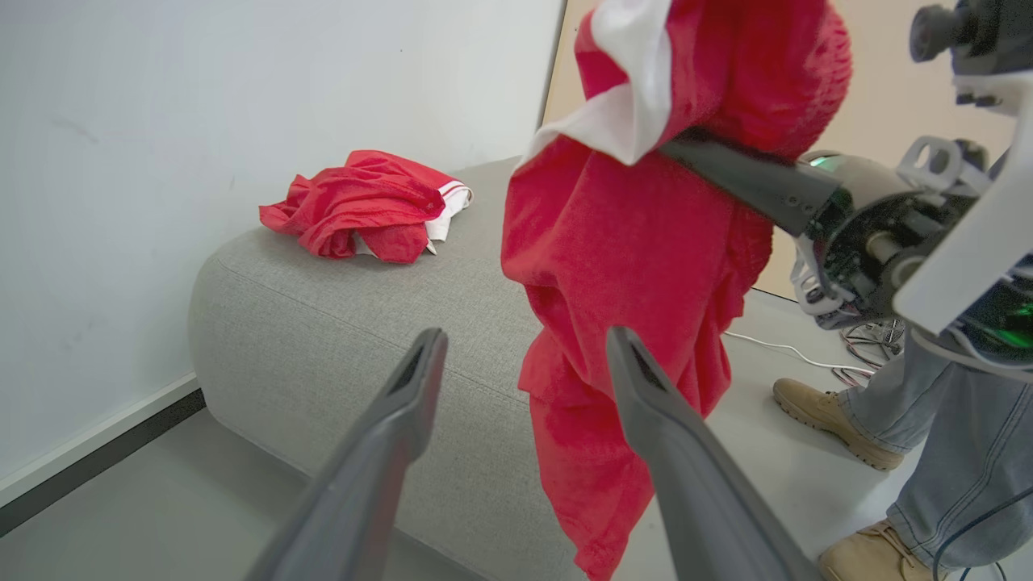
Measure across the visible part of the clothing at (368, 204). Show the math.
Physical size ≈ 19.8 cm
Endpoints: (285, 199), (457, 211)
Size in pixels = √((457 - 285)² + (211 - 199)²) = 172 px
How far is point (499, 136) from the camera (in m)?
1.313
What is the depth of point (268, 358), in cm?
39.9
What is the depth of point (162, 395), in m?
0.557
